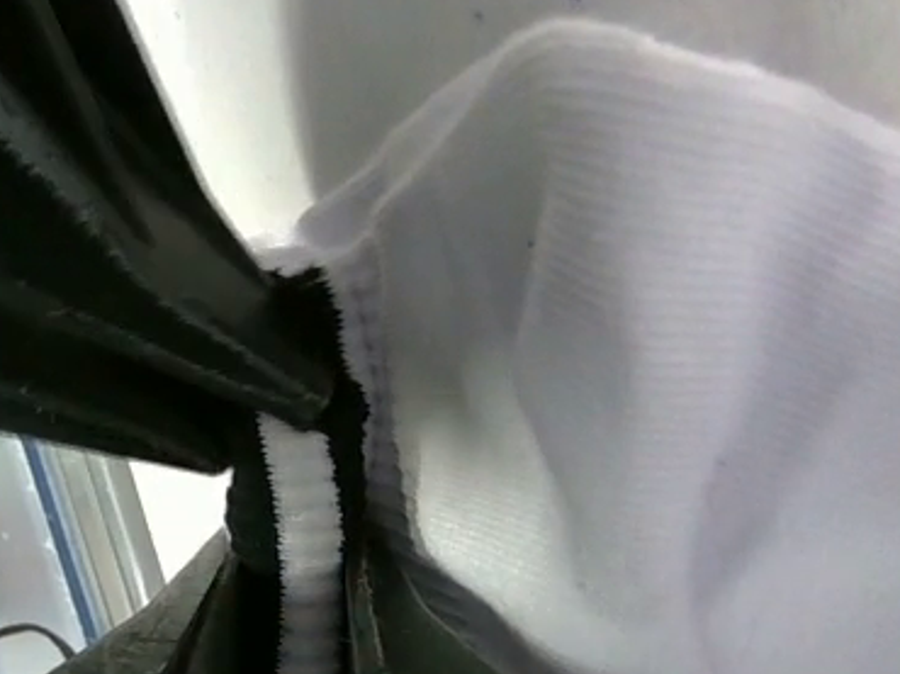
Tell me the sideways distance I'd have to cover to line up with the white fabric near [721, 366].
A: left 4.1 cm
B: right 4.1 cm
B
camera to the white fabric near [721, 366] distance pls
A: 4.4 cm
B: 8.6 cm
B
